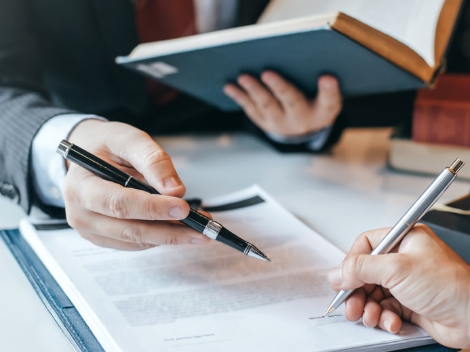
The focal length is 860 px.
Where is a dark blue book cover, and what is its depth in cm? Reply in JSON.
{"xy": [280, 59], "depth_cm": 62.0}
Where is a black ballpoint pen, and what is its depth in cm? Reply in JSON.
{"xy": [133, 183], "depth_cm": 48.6}
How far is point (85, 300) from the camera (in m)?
0.463
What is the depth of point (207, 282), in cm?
49.5
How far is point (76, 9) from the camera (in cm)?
79.8
